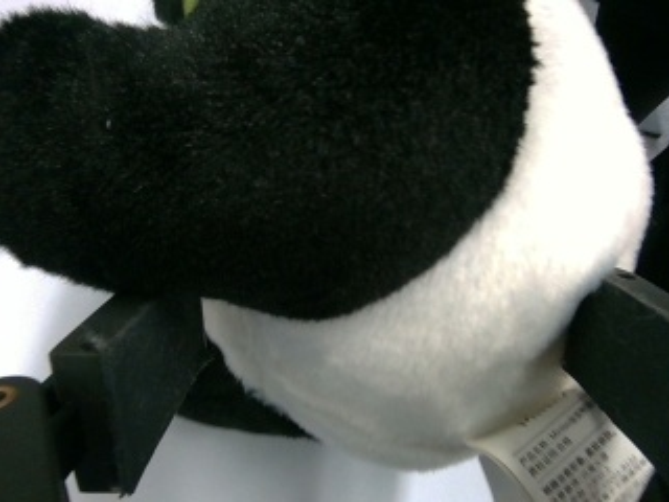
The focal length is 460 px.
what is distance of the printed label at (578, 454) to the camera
Around 8.3 cm.
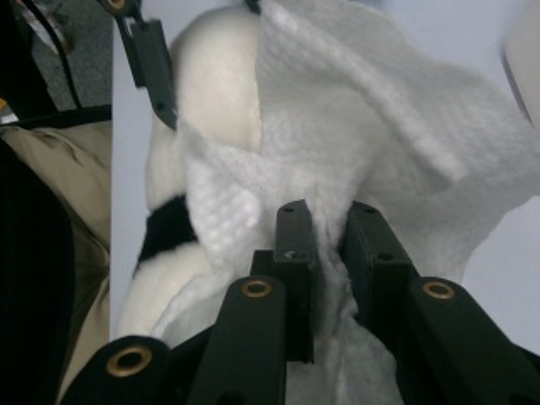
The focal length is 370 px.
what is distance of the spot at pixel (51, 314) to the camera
Around 33.5 cm.
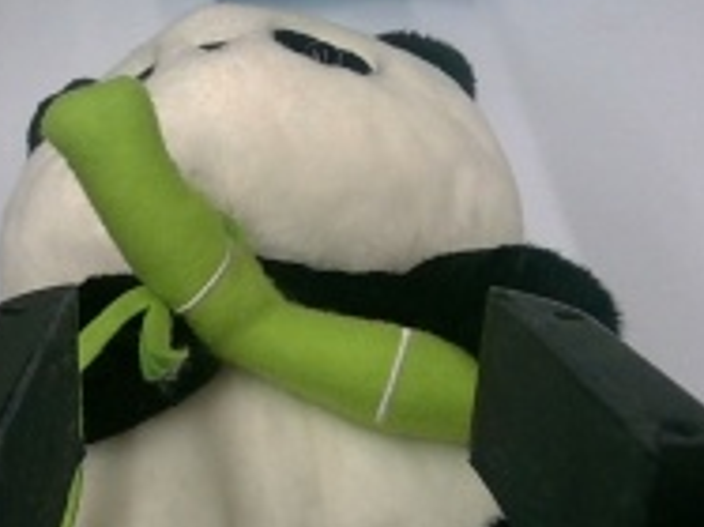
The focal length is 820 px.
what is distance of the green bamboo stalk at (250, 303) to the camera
Around 14.4 cm.
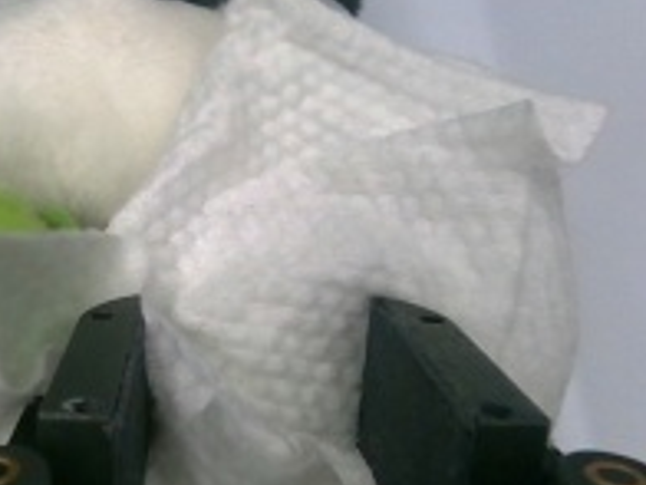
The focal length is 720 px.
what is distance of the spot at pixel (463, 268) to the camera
Around 11.4 cm.
